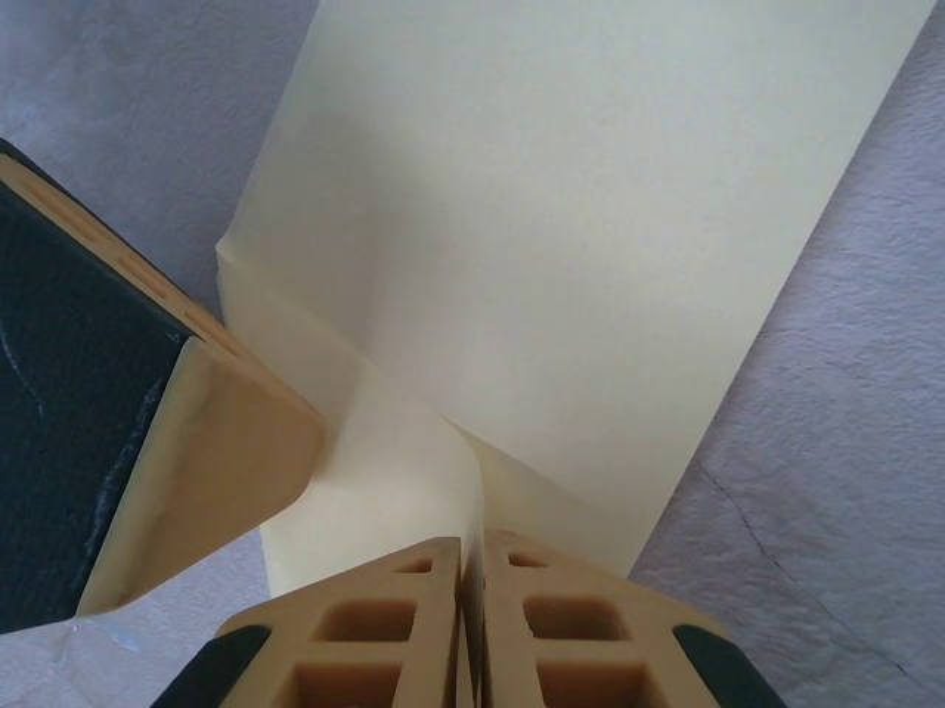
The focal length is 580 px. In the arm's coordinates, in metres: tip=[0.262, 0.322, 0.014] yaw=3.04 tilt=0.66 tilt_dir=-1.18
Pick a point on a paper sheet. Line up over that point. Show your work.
Paper sheet: at (547, 210)
Spot straight below the gripper: (478, 556)
Gap right in the picture ≈ 0.013 m
Gap up in the picture ≈ 0.058 m
Picture right, in the arm's axes = (cos(yaw), sin(yaw)) = (cos(3.04), sin(3.04)) = (-0.995, 0.101)
Picture up, in the arm's axes = (-sin(yaw), cos(yaw)) = (-0.101, -0.995)
Move = gap right × picture right + gap up × picture up = 0.013 × (-0.995, 0.101) + 0.058 × (-0.101, -0.995) = (-0.019, -0.056) m
New position = tip + move = (0.262, 0.322) + (-0.019, -0.056) = (0.243, 0.266) m
Length of the move = √((-0.019)² + (-0.056)²) = 0.059 m
Already lined up (within 0.02 m)? 0.059 ≥ 0.02, so no
